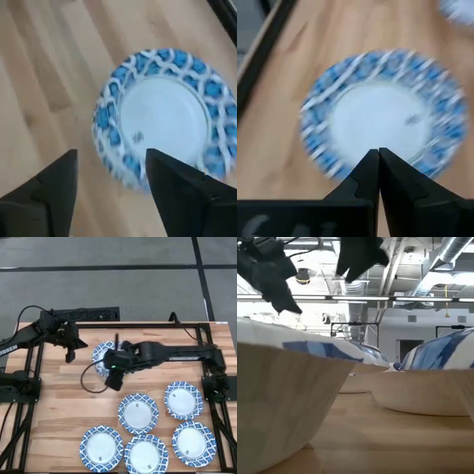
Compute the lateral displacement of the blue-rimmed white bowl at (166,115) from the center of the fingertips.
Right: 8.7 cm
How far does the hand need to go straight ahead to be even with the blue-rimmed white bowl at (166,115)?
16.6 cm
